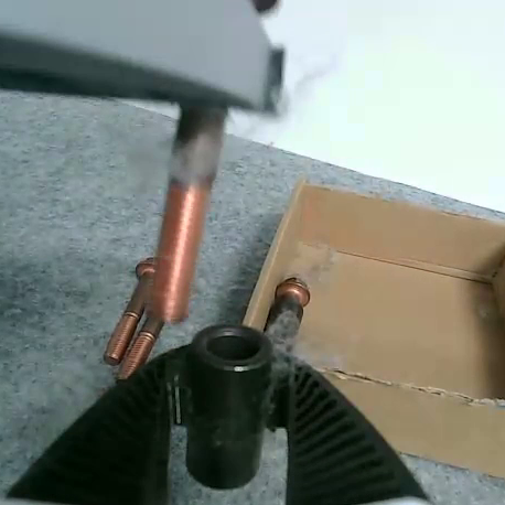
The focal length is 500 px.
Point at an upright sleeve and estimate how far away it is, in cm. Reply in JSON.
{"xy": [228, 408], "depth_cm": 10.8}
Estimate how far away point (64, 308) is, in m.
0.286
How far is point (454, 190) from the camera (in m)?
0.452
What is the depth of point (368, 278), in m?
0.339
